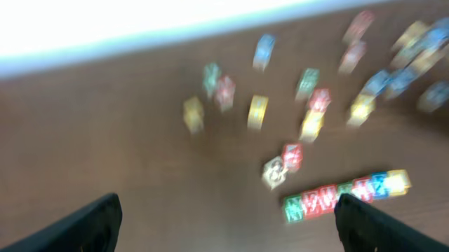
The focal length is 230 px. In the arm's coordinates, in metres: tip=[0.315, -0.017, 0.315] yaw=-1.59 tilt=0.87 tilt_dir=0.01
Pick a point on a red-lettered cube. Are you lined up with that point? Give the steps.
Red-lettered cube: at (327, 192)
Spot straight below the gripper: (230, 222)
Error right in the image ≈ 0.161 m
Error up in the image ≈ 0.046 m
Image right, in the arm's axes = (cos(yaw), sin(yaw)) = (cos(-1.59), sin(-1.59)) = (-0.019, -1.000)
Image up, in the arm's axes = (-sin(yaw), cos(yaw)) = (1.000, -0.019)
Move = error right · image right + error up · image up = 0.161 · (-0.019, -1.000) + 0.046 · (1.000, -0.019) = (0.043, -0.162) m
Goal = tip + move = (0.315, -0.017) + (0.043, -0.162) = (0.358, -0.179) m
Length of the move = √(0.043² + (-0.162)²) = 0.168 m
Lined up (within 0.02 m)? 0.168 ≥ 0.02, so no
